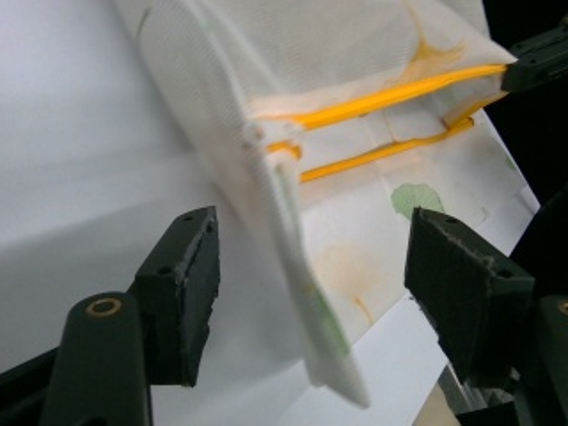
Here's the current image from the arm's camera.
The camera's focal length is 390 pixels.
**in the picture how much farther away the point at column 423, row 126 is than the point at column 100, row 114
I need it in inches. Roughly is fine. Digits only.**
7

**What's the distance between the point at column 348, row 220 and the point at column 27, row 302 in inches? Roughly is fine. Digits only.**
6

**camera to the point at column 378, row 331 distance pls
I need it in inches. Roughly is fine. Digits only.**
8

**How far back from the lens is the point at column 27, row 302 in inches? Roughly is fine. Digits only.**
4

